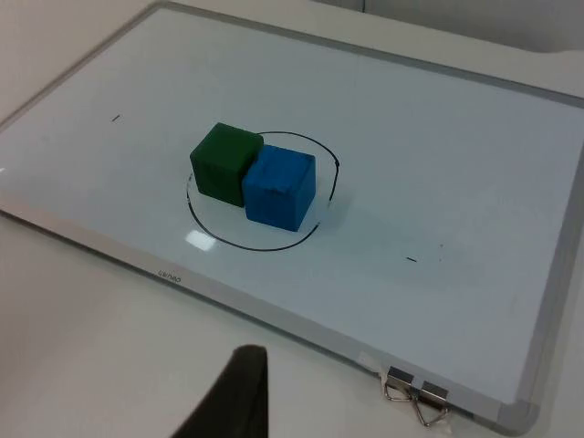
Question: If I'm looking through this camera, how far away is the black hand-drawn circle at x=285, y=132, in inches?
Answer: 22.6 inches

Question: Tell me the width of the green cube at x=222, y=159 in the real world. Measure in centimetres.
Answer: 5.3 centimetres

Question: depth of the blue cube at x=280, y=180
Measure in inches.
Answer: 18.0 inches

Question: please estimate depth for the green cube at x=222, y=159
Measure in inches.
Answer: 19.0 inches

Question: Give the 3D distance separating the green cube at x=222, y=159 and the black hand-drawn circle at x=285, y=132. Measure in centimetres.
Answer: 11.5 centimetres

